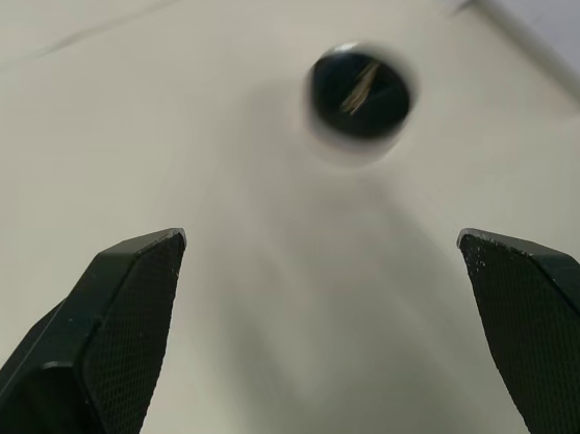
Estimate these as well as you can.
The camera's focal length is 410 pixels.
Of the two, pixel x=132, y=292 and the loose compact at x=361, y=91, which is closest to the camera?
pixel x=132, y=292
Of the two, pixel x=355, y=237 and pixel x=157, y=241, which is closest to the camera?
pixel x=157, y=241
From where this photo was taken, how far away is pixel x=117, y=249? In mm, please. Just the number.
78
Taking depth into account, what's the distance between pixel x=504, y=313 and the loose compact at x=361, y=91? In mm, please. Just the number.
138
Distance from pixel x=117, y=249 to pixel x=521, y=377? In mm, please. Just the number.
80
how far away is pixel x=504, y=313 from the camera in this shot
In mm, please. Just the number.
83
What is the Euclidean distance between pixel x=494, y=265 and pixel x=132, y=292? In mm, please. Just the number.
73
